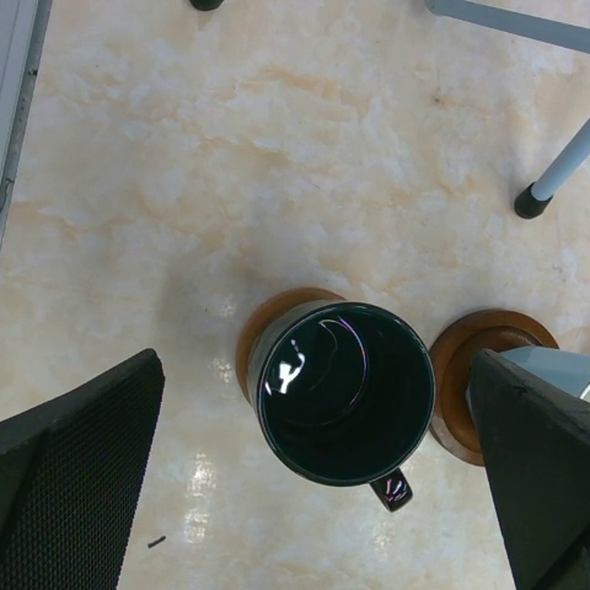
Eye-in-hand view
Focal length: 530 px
What left-right shift would put the TCP in line with the green cup at (344, 393)?
right by 1.9 cm
So how far away from us is the green cup at (344, 393) in this picture?
33.3 cm
